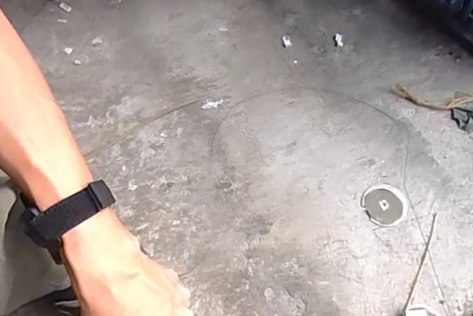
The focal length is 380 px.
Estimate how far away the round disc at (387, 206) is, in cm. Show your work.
Opposite edges: (360, 205), (408, 205)
Physical size ≈ 6.2 cm
Apparent size = 408 - 360 = 48 px
Depth = focal length * physical size / apparent size = 380 * 6.2 / 48 = 49.1 cm
